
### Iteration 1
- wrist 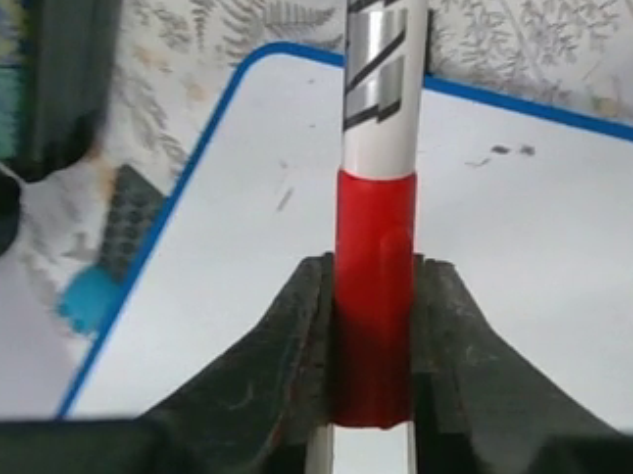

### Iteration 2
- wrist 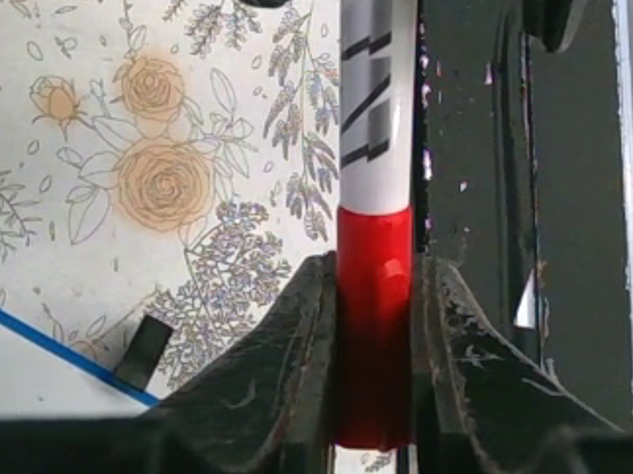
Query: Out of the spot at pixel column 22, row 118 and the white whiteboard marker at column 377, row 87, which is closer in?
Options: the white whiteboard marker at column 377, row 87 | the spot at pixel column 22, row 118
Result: the white whiteboard marker at column 377, row 87
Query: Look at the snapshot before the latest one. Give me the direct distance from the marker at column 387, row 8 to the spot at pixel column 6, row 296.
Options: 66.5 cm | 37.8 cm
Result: 66.5 cm
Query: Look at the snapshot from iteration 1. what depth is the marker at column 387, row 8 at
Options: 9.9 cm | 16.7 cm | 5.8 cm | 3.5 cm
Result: 9.9 cm
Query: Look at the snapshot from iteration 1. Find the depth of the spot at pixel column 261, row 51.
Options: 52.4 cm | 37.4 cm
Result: 37.4 cm
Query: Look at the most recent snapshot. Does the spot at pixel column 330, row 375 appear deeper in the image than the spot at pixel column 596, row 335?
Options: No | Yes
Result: No
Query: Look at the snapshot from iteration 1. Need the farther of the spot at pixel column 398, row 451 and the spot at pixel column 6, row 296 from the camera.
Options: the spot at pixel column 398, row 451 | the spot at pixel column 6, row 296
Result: the spot at pixel column 6, row 296
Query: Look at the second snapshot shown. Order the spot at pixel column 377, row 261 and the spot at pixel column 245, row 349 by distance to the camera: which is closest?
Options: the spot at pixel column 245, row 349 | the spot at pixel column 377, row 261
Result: the spot at pixel column 245, row 349
